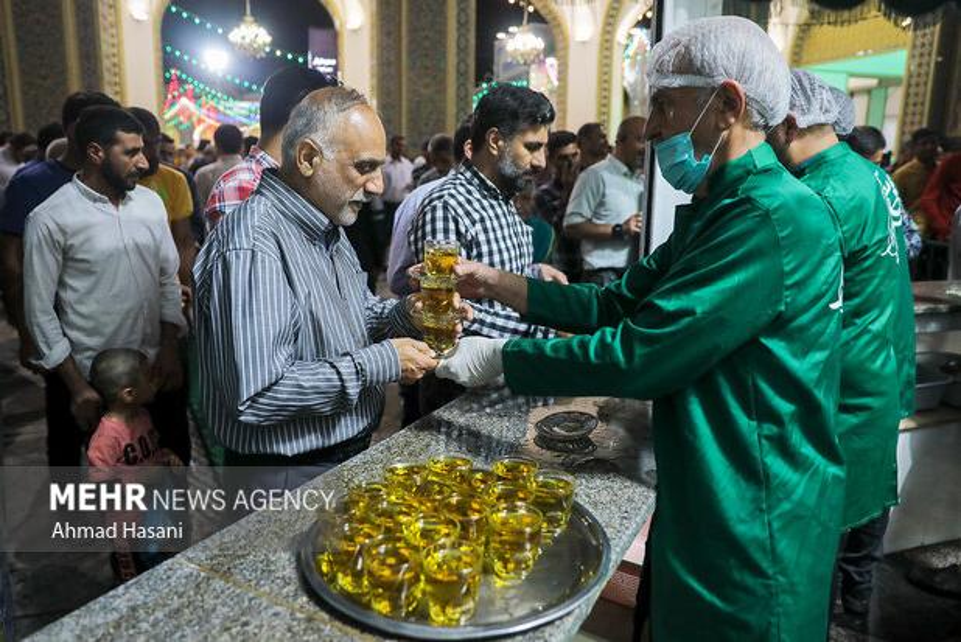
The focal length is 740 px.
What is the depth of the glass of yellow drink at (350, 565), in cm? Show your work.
Edges: (363, 522), (347, 596)
True span ≈ 12.6 cm
Span in pixels = √((363 − 347)² + (596 − 522)²) = 76 px
Distance from the camera = focal length × true span ÷ span in pixels = 740 × 12.6 ÷ 76 = 122.7 cm
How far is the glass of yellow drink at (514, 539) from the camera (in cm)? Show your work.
Edges: (515, 502), (515, 583)
True span ≈ 14.1 cm
Span in pixels = 583 − 502 = 81 px
Distance from the camera = focal length × true span ÷ span in pixels = 740 × 14.1 ÷ 81 = 128.8 cm
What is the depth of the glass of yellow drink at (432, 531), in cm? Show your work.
Edges: (405, 538), (457, 522)
True span ≈ 9.1 cm
Span in pixels = √((457 − 405)² + (538 − 522)²) = 54 px
Distance from the camera = focal length × true span ÷ span in pixels = 740 × 9.1 ÷ 54 = 124.7 cm
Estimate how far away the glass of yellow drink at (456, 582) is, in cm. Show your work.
Edges: (452, 541), (452, 626)
True span ≈ 13.2 cm
Span in pixels = 626 − 541 = 85 px
Distance from the camera = focal length × true span ÷ span in pixels = 740 × 13.2 ÷ 85 = 114.9 cm
